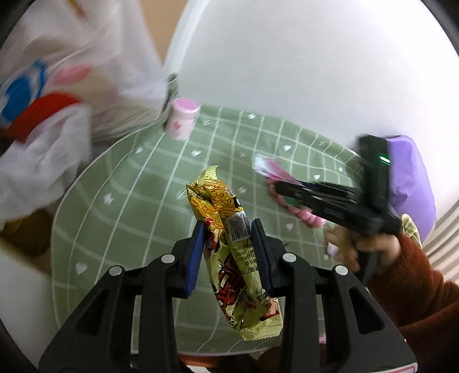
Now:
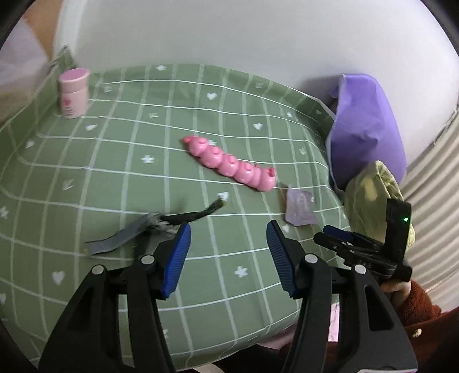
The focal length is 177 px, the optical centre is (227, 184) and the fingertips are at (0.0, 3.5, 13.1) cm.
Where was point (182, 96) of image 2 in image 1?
[265, 143]
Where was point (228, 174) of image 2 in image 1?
[294, 212]
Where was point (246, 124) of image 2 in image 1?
[308, 174]
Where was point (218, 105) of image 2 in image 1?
[290, 155]
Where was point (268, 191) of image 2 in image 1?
[318, 228]
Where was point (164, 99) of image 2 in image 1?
[251, 143]
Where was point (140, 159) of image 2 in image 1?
[237, 189]
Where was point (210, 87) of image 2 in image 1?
[286, 141]
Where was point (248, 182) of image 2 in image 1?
[306, 219]
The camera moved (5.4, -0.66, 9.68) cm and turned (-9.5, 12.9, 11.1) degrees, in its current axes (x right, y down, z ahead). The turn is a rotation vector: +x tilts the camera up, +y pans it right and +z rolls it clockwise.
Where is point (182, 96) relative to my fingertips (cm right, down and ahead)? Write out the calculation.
Same point in image 1: (265, 143)
Lens distortion: too large to triangulate
Estimated depth ≈ 27.6 cm
Right of the camera ≈ -8.0 cm
Down from the camera ≈ -15.6 cm
From the fingertips = (right, down, depth) - fingertips = (-8.0, -15.6, 27.6) - (0.0, 3.5, 13.1) = (-8.0, -19.1, 14.5) cm
If I closed now, would that point be between the fingertips? no
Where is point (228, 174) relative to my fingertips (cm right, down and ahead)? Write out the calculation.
Same point in image 1: (294, 212)
Lens distortion: too large to triangulate
Estimated depth ≈ 24.6 cm
Right of the camera = (x - centre x) * depth / focal length = (228 - 227) * 24.6 / 177 = 0.1 cm
Down from the camera = (y - centre y) * depth / focal length = (174 - 184) * 24.6 / 177 = -1.4 cm
From the fingertips = (right, down, depth) - fingertips = (0.1, -1.4, 24.6) - (0.0, 3.5, 13.1) = (0.1, -4.9, 11.5) cm
If I closed now, would that point be between the fingertips? no
